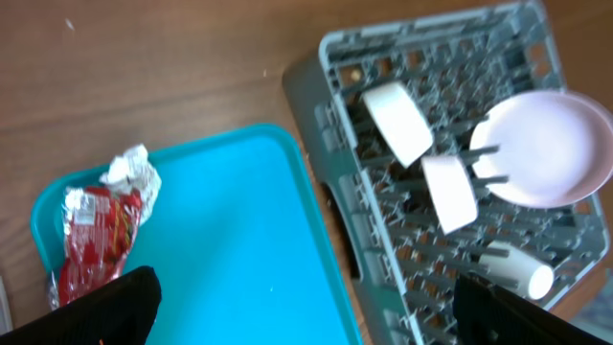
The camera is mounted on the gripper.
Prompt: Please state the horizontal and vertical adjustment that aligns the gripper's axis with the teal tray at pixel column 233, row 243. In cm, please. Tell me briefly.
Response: Move 9.5 centimeters left and 18.3 centimeters down.

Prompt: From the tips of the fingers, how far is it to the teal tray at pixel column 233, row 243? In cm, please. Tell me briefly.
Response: Around 32.1 centimeters, I'd say.

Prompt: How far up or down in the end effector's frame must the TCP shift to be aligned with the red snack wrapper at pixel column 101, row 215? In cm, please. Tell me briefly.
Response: Move 10.4 centimeters down.

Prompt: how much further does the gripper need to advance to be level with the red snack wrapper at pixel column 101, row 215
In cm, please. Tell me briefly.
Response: 19.1 centimeters from the fingertips.

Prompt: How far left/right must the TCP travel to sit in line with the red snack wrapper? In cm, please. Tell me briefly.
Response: 21.0 centimeters left, roughly.

